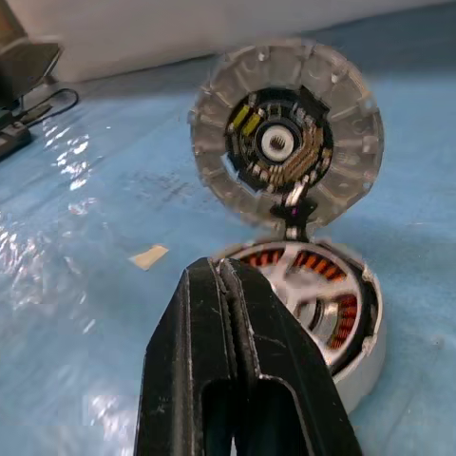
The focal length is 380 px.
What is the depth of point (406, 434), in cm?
13.3
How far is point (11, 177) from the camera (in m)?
0.605
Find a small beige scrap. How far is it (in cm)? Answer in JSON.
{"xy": [144, 260], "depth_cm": 28.3}
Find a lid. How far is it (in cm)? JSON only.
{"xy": [286, 121], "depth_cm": 17.3}
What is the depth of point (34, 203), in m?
0.465
